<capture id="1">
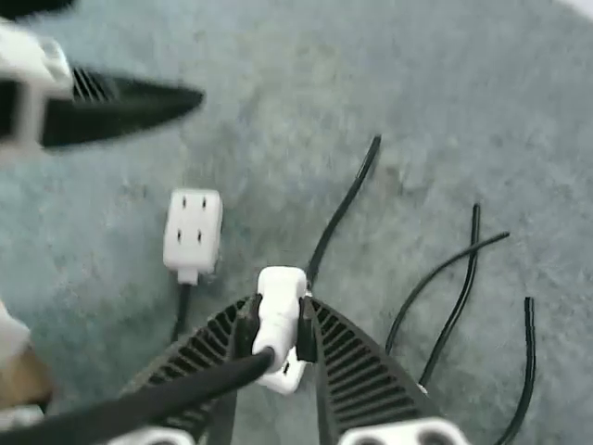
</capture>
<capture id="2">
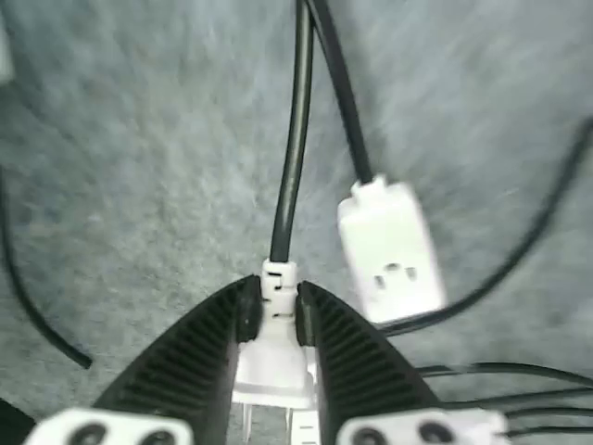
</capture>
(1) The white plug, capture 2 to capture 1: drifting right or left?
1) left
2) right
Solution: 1) left
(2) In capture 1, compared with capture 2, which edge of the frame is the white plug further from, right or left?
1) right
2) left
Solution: 1) right
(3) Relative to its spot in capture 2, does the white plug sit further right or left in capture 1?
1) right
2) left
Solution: 2) left
